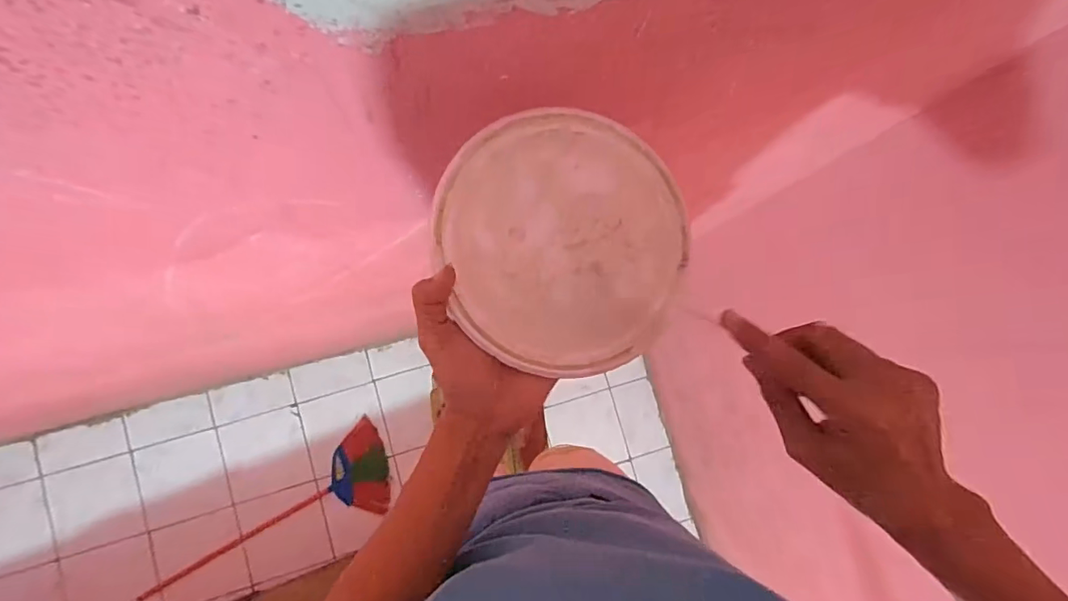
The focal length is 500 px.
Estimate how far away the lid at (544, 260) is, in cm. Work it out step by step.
Opposite edges: (559, 108), (559, 378)
Real size ≈ 18.1 cm
Size in pixels = 378 - 108 = 270 px
Depth = focal length * real size / size in pixels = 500 * 18.1 / 270 = 33.5 cm
